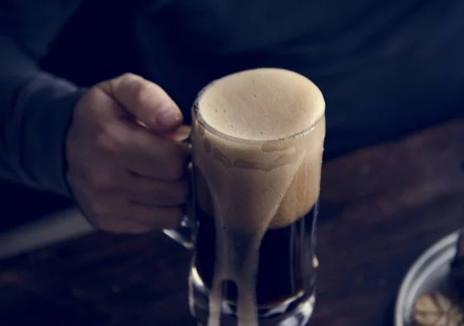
Query: How wide should I open the fingers to get around the mug handle near x=186, y=220? Use a full sentence.
Result: Width-wise, the mug handle near x=186, y=220 comes in at 2.2 centimeters.
